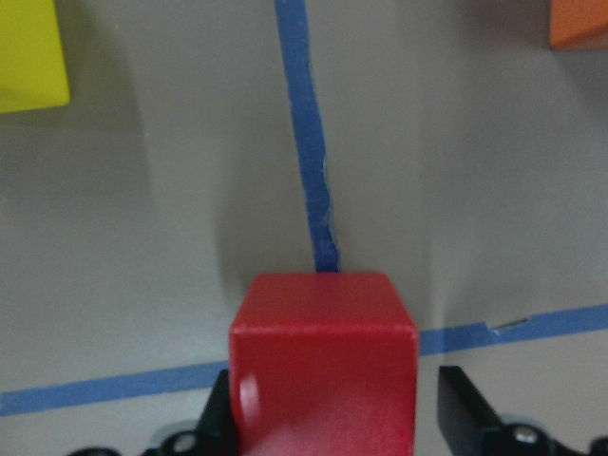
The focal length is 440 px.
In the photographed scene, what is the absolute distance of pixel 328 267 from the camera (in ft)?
0.520

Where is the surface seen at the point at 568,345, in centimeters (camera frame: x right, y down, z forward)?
(9.7, 4.5, 16.3)

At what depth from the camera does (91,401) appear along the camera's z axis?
6.68 inches

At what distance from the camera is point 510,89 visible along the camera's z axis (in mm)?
146

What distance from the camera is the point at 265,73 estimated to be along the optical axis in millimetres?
146

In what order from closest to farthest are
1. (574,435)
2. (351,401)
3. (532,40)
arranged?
(351,401) → (532,40) → (574,435)

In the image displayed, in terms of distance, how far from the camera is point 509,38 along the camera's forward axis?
0.143 meters

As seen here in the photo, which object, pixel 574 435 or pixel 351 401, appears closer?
pixel 351 401

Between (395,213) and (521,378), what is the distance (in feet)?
0.265

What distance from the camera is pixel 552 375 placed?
166mm

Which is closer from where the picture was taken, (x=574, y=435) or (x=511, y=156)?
(x=511, y=156)

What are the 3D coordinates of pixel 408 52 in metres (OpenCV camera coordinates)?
(0.032, -0.057, 0.144)

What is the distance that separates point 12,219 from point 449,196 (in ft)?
0.510

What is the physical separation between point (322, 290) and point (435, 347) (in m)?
0.056

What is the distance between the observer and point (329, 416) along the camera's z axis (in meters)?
0.114

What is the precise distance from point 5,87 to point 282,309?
99 mm

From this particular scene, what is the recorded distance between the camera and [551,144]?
150 millimetres

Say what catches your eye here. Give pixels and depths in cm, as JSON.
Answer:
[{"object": "red block", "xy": [323, 370], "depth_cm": 11.2}]
